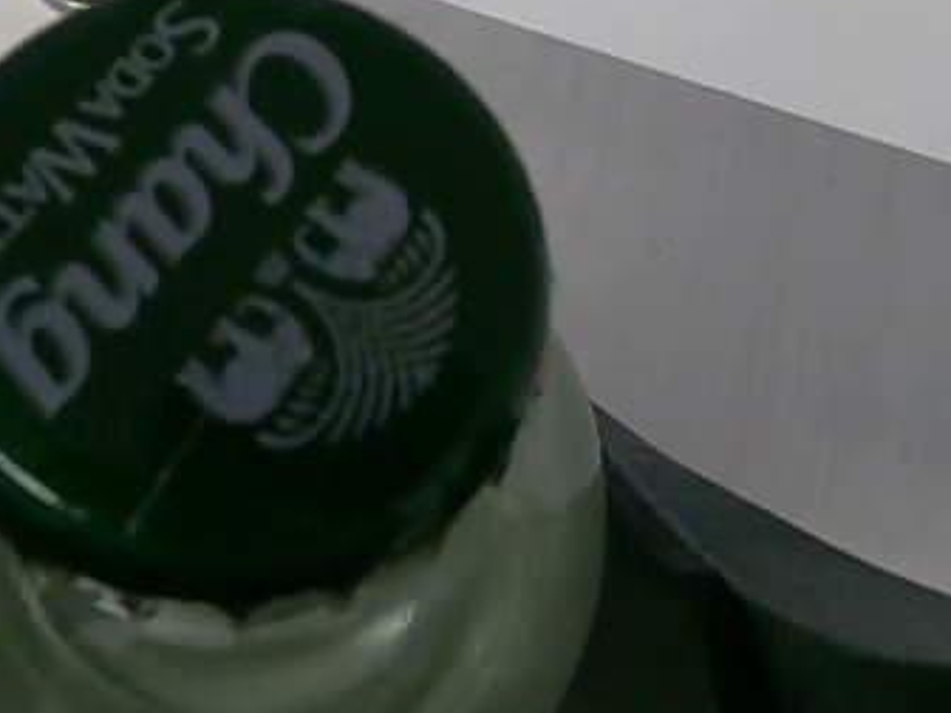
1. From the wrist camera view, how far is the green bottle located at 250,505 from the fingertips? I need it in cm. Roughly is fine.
8
